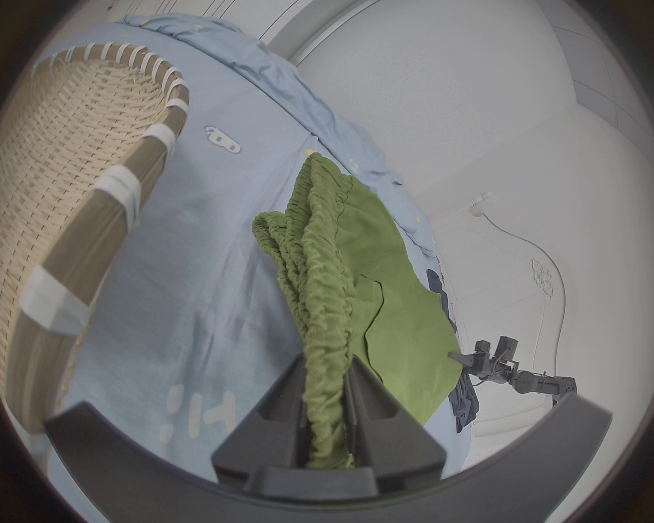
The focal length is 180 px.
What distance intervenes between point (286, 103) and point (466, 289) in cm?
118.1

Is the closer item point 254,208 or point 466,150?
point 254,208

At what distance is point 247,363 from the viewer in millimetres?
99

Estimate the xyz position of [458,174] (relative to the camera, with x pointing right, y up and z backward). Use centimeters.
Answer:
(121.2, 80.0, -128.2)

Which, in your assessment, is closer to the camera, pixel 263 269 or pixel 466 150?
pixel 263 269

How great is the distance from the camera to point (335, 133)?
0.41 meters

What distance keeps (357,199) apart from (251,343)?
12.0 cm

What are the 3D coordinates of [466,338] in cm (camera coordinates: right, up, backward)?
(74.0, -40.6, -73.9)

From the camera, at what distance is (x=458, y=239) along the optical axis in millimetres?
1016

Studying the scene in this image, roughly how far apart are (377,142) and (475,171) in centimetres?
90.4

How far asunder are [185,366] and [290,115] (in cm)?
48.3

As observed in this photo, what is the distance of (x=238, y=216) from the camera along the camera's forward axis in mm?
140

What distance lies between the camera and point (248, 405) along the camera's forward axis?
0.09 m

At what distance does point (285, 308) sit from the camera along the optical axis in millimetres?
140

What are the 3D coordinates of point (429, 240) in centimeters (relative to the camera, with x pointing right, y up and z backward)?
(47.3, 9.7, -74.0)

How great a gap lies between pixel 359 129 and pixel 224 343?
77.6cm

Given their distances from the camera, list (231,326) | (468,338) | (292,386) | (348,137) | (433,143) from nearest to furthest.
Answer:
(292,386)
(231,326)
(348,137)
(468,338)
(433,143)

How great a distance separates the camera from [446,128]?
1064 millimetres

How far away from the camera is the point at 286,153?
245 mm

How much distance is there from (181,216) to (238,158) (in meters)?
0.11

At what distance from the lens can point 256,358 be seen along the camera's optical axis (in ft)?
0.34

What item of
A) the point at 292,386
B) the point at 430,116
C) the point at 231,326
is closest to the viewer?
the point at 292,386

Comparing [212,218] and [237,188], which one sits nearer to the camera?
[212,218]
